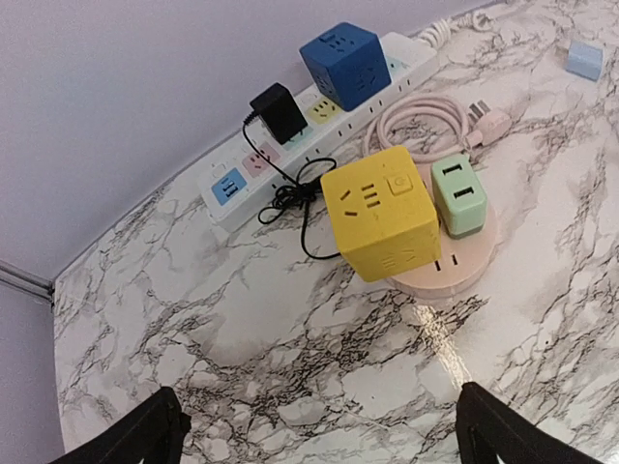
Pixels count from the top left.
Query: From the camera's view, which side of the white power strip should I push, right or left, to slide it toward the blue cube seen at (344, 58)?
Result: left
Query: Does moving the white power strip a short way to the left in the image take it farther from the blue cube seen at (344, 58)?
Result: yes
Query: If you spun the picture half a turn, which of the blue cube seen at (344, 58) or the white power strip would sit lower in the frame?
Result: the blue cube
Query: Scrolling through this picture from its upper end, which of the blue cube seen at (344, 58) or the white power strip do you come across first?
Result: the blue cube
